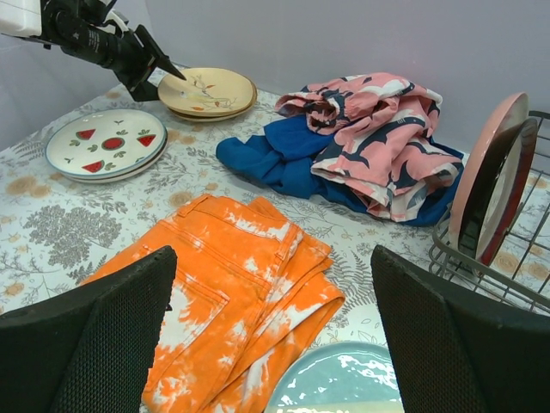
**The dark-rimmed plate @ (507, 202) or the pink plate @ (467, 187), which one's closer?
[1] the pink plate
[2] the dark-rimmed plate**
[1] the pink plate

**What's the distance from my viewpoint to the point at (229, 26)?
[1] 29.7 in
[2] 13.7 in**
[1] 29.7 in

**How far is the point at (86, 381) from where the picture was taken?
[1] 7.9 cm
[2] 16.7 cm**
[1] 7.9 cm

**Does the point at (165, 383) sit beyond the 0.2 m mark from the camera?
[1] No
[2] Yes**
[2] Yes

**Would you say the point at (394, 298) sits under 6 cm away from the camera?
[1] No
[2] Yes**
[1] No

